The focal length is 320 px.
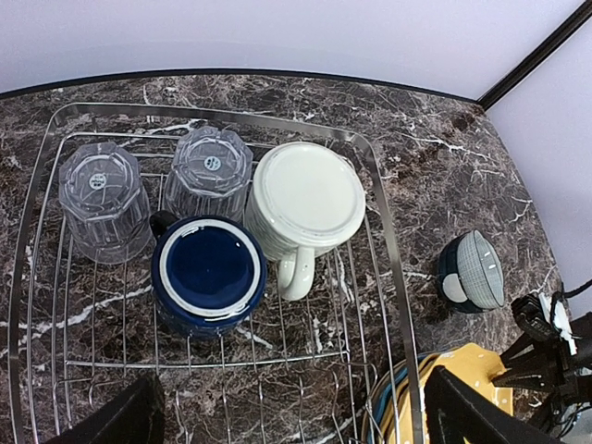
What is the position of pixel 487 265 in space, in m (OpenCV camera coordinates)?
(0.290, 0.062, 0.397)

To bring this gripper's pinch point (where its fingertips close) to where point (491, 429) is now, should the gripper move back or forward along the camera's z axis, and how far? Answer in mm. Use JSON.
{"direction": "back", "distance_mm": 40}

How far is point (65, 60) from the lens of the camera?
0.330m

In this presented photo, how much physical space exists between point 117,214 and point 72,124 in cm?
22.6

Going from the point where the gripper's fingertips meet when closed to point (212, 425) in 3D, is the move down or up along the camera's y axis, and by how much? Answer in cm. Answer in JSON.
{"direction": "down", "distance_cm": 14.3}

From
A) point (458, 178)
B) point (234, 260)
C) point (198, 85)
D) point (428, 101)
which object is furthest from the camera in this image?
point (428, 101)

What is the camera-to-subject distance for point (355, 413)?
0.309m

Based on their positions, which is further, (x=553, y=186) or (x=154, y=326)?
(x=553, y=186)

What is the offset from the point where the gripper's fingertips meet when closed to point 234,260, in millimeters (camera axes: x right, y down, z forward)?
(-40, -28, 128)

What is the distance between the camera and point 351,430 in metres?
0.300

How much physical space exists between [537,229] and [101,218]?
32.79 inches

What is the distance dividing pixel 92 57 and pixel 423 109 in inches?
23.80

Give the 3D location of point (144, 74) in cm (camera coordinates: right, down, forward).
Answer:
(-20.8, -21.5, 39.3)

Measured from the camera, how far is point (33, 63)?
307 mm

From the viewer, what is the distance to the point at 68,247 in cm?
27.6

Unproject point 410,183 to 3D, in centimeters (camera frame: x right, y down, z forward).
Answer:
(19.4, -6.3, 47.8)

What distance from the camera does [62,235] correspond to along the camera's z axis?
278mm

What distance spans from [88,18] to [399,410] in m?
0.572

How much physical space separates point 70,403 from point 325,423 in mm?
262

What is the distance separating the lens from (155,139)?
35.8cm

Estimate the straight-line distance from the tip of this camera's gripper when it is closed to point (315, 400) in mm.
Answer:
251

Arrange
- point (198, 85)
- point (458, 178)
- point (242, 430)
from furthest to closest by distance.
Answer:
point (458, 178) → point (198, 85) → point (242, 430)

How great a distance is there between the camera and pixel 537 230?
1.957 ft

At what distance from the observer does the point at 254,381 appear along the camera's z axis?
29.1 centimetres

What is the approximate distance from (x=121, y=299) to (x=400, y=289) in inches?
10.43

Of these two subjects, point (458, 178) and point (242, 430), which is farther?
point (458, 178)

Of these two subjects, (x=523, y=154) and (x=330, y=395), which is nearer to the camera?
(x=330, y=395)
